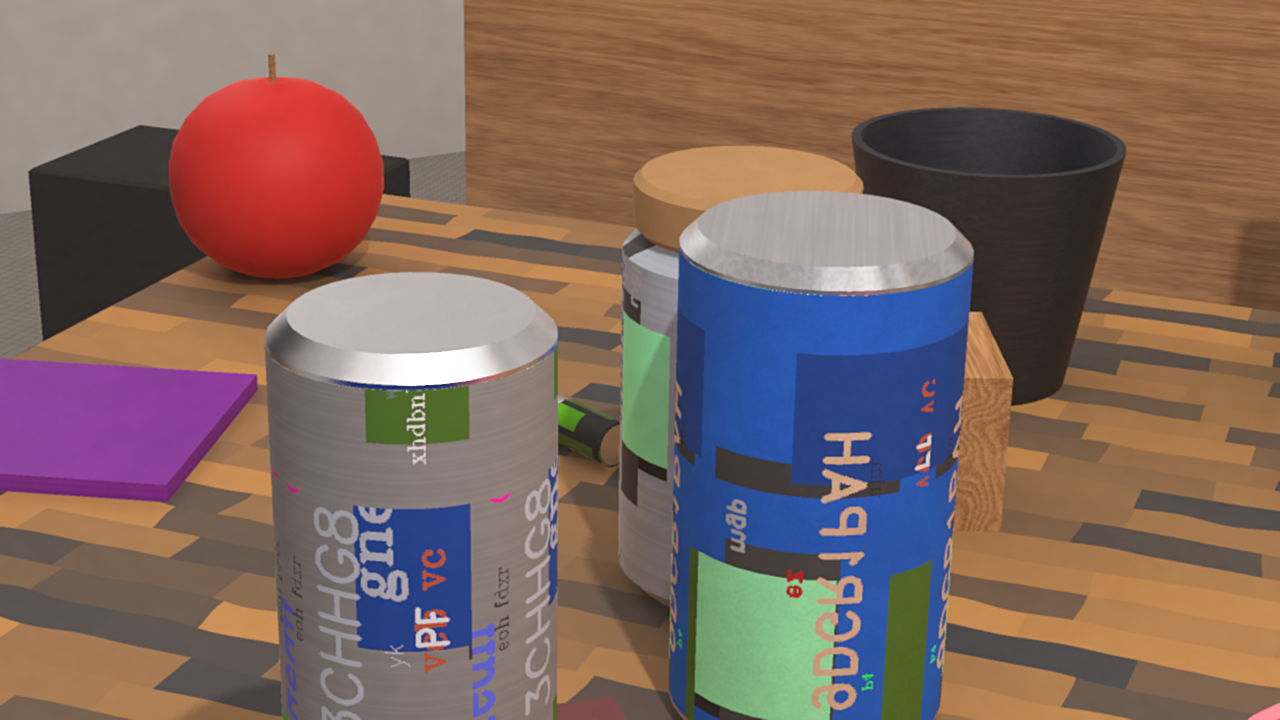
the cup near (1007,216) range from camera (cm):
67.9
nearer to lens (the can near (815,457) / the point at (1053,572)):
can near (815,457)
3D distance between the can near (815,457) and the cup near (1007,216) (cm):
23.3
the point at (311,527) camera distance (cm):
38.4
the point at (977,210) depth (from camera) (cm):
67.9
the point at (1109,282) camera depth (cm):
98.8
